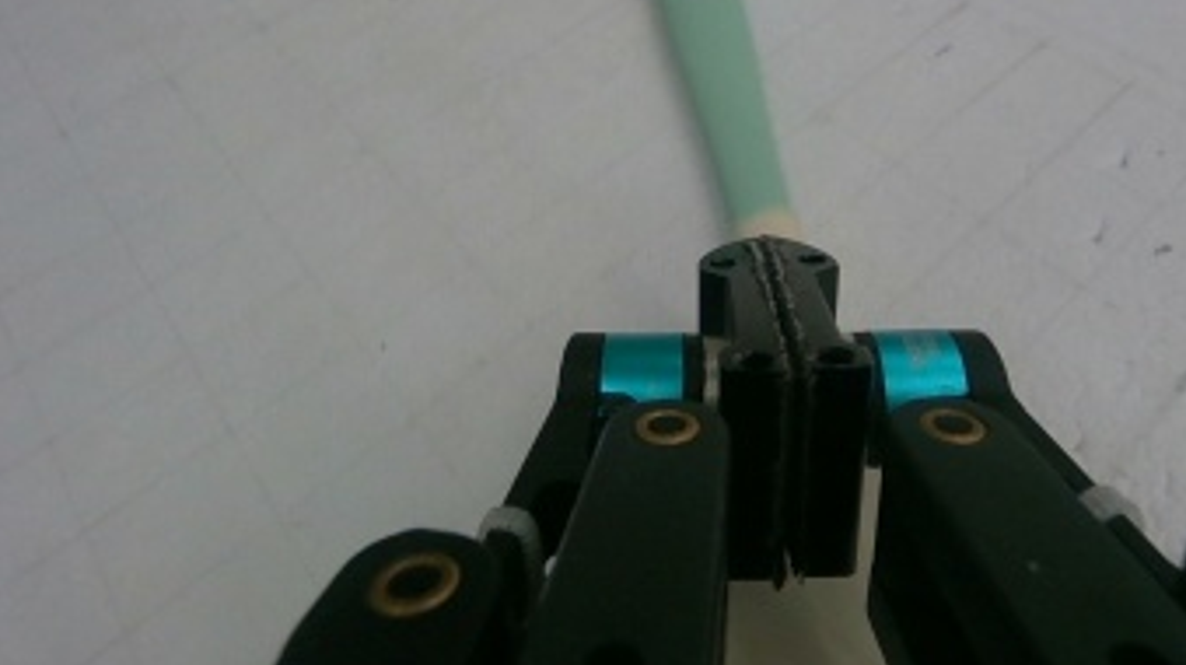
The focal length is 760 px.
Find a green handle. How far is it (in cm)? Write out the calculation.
Location: (711, 50)
Endpoints: (680, 77), (753, 53)
Apparent size = sqrt((753 - 680)**2 + (77 - 53)**2) = 77 px
True size ~ 1.7 cm
Depth = focal length * true size / apparent size = 760 * 1.7 / 77 = 16.8 cm
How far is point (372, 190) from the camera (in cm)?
15.1
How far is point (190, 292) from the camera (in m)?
0.141
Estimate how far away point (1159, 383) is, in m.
0.116
